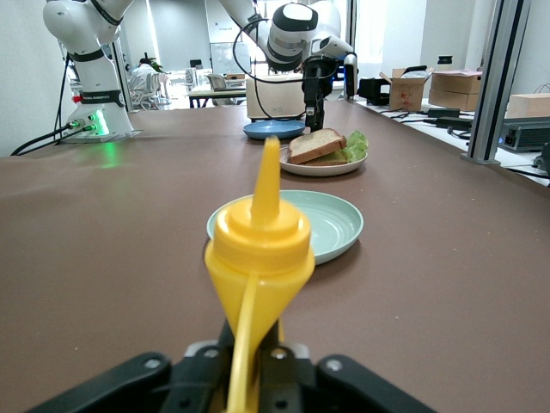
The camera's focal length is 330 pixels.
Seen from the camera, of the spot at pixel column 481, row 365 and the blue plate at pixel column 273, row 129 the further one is the blue plate at pixel column 273, row 129.
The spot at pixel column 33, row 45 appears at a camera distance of 51.1 inches.
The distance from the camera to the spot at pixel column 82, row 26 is 37.4 inches.
